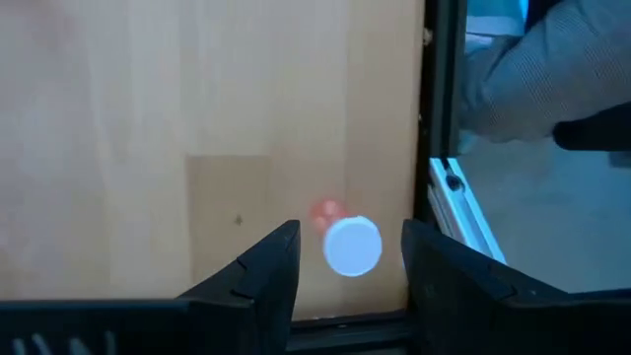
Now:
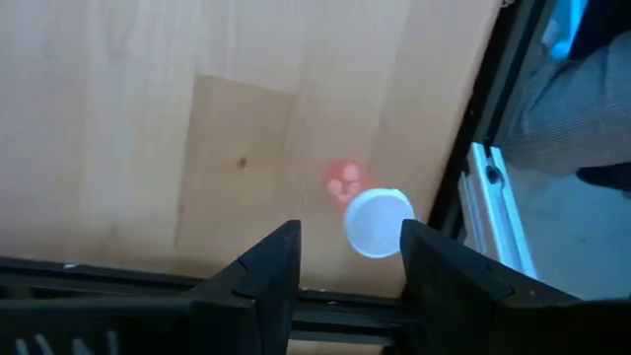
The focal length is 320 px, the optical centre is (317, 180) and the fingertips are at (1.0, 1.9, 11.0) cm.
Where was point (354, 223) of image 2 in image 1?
[331, 248]
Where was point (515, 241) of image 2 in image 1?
[486, 244]
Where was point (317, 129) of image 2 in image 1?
[293, 178]
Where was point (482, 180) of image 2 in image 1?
[445, 192]
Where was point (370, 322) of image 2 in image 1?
[379, 337]
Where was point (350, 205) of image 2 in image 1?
[327, 234]
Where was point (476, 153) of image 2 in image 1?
[435, 167]
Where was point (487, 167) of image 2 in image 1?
[447, 177]
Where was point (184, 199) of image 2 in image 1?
[195, 261]
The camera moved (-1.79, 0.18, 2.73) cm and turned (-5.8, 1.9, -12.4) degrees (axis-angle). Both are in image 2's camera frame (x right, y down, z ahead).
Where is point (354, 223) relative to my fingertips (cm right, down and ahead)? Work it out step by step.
Same point in image 1: (331, 248)
Lens distortion: small
Corrected for the turn = (331, 248) rotated by (5.8, -1.9, 12.4) degrees = (309, 215)
Parallax in x = 309 - 354 = -45 px
Pixels from centre = 309 - 317 = -8 px
Depth = (focal length * move right - pixels from centre * move ahead) / parallax = (320 * (-1.79) - (-8) * 2.73) / (-45) = (-572.8 - (-21.84)) / (-45) = -550.96 / (-45) = 12.2 cm
Right of the camera = (x - centre x) * depth / focal length = (354 - 317) * 12.2 / 320 = 1.4 cm
Down from the camera = (y - centre y) * depth / focal length = (223 - 180) * 12.2 / 320 = 1.6 cm
From the fingertips = (right, down, depth) - fingertips = (1.4, 1.6, 12.2) - (1.0, 1.9, 11.0) = (0.4, -0.3, 1.2) cm
If I closed now, would that point be between the fingertips? maybe
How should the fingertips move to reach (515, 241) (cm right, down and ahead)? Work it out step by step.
Same point in image 1: (486, 244)
Lens distortion: small
Corrected for the turn = (486, 244) rotated by (5.8, -1.9, 12.4) degrees = (456, 243)
Parallax in x = 456 - 515 = -59 px
Pixels from centre = 456 - 317 = 139 px
Depth = (focal length * move right - pixels from centre * move ahead) / parallax = (320 * (-1.79) - 139 * 2.73) / (-59) = (-572.8 - 379.47) / (-59) = -952.27 / (-59) = 16.1 cm
Right of the camera = (x - centre x) * depth / focal length = (515 - 317) * 16.1 / 320 = 10.0 cm
Down from the camera = (y - centre y) * depth / focal length = (241 - 180) * 16.1 / 320 = 3.1 cm
From the fingertips = (right, down, depth) - fingertips = (10.0, 3.1, 16.1) - (1.0, 1.9, 11.0) = (9.0, 1.2, 5.1) cm
If I closed now, would that point be between the fingertips? no
